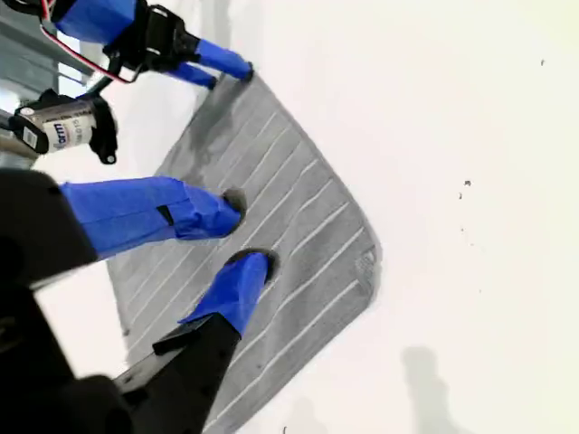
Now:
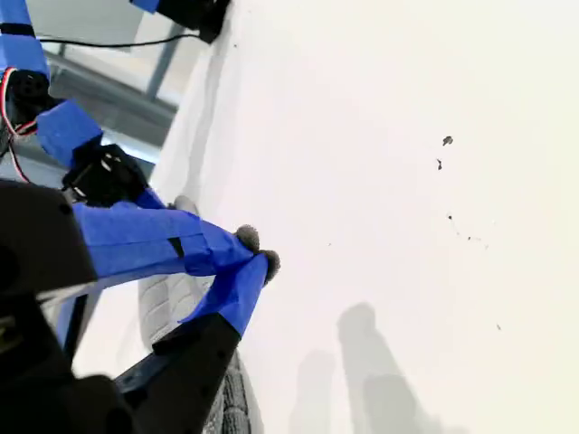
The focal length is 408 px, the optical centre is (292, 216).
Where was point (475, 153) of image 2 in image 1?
[483, 198]
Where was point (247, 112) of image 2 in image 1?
[269, 63]
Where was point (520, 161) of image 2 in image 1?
[508, 213]
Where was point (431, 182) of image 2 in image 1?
[452, 204]
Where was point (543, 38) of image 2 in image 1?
[537, 147]
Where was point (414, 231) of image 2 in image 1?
[437, 230]
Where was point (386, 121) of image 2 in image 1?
[424, 148]
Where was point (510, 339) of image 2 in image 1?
[485, 300]
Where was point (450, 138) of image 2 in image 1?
[469, 182]
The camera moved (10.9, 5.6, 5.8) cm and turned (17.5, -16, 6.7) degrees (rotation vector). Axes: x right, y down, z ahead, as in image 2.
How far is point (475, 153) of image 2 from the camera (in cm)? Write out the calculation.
Same point in image 1: (483, 198)
Lens distortion: small
Without the rotation = (483, 198) rotated by (-17.5, 16, -6.7) degrees = (660, 299)
Shift in x = 660 - 475 = 185 px
Pixels from centre = 660 - 292 = 368 px
Depth = (focal length · move right - pixels from centre · move ahead) / shift = (408 · 10.9 - 368 · 5.8) / 185 = (4447.2 - 2134.4) / 185 = 2312.8 / 185 = 12.5 cm
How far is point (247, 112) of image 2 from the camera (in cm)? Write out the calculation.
Same point in image 1: (269, 63)
Lens distortion: small
Without the rotation = (269, 63) rotated by (-17.5, 16, -6.7) degrees = (373, 190)
Shift in x = 373 - 247 = 126 px
Pixels from centre = 373 - 292 = 81 px
Depth = (focal length · move right - pixels from centre · move ahead) / shift = (408 · 10.9 - 81 · 5.8) / 126 = (4447.2 - 469.8) / 126 = 3977.4 / 126 = 31.6 cm
